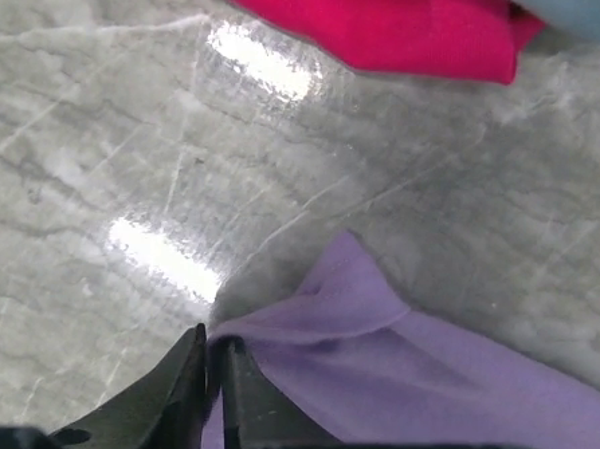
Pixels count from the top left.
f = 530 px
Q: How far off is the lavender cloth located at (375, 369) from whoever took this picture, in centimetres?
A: 15.2
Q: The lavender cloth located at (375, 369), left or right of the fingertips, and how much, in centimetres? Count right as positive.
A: +4.7
